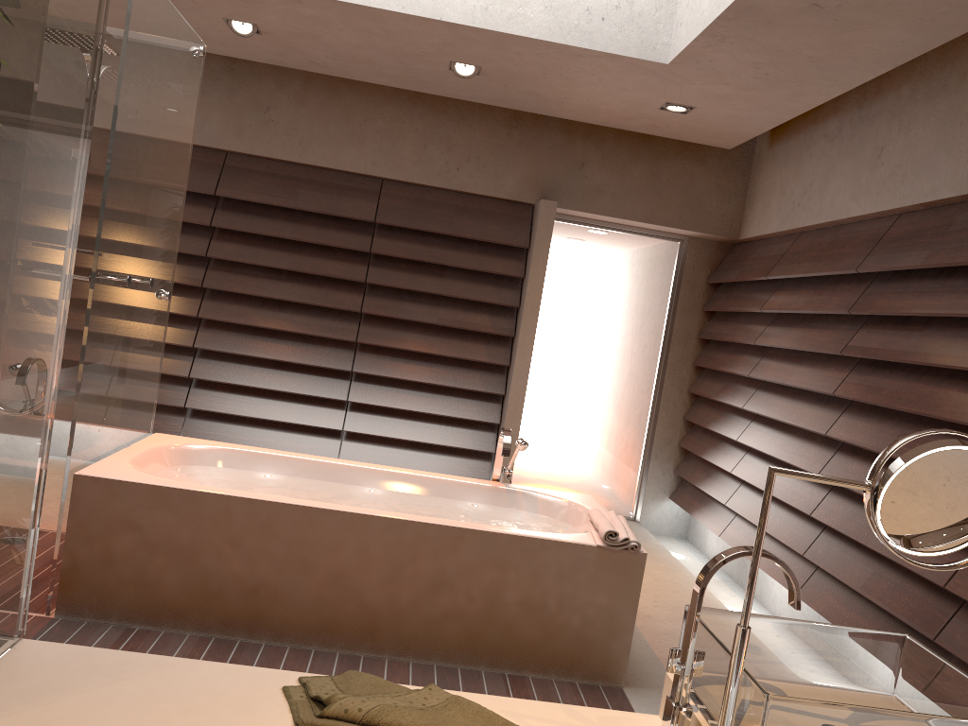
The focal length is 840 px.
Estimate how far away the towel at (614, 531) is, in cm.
316.0
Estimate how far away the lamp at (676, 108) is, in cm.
447.6
